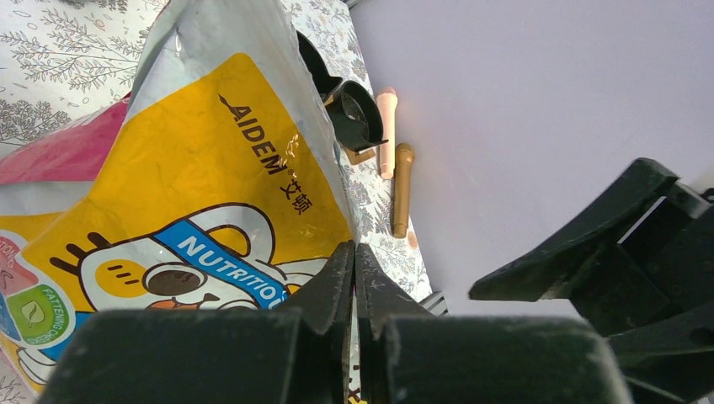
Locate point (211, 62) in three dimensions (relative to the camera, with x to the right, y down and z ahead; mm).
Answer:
(-57, -55, 139)

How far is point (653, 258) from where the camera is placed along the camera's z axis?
0.615 ft

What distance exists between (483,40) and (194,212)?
753 millimetres

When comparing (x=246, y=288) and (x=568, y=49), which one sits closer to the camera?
(x=246, y=288)

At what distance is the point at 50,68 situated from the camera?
327 mm

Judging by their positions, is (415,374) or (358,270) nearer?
(415,374)

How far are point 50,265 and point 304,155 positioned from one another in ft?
0.428

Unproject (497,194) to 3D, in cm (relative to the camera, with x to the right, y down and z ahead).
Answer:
(28.8, -2.3, 75.1)

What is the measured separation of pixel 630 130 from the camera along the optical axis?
622 millimetres

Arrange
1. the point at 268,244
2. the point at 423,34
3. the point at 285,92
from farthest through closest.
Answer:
1. the point at 423,34
2. the point at 268,244
3. the point at 285,92

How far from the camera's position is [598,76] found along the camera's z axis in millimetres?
641

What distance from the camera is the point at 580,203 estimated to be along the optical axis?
67.1 cm

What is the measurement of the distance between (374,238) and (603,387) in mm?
646

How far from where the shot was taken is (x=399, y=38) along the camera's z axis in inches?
33.16

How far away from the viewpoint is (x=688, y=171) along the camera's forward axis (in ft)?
1.915

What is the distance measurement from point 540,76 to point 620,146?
0.193 m

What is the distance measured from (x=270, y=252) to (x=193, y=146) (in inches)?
2.25

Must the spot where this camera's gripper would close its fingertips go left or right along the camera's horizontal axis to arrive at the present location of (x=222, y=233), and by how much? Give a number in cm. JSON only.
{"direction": "left", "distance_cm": 5.9}

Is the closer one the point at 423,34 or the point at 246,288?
the point at 246,288

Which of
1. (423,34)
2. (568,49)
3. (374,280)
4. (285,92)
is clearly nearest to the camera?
(374,280)

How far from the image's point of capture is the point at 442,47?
79.0cm

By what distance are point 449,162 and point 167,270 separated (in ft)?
2.326

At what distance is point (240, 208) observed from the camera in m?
0.159

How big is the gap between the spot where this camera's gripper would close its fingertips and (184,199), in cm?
7.5

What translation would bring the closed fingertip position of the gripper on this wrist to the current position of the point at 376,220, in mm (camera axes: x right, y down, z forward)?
(37, 10, 549)

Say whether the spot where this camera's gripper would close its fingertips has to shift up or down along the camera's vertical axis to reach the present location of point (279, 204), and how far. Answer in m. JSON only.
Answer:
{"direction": "up", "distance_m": 0.019}

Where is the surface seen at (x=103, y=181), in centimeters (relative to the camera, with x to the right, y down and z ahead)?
(-10.5, -1.0, 14.8)
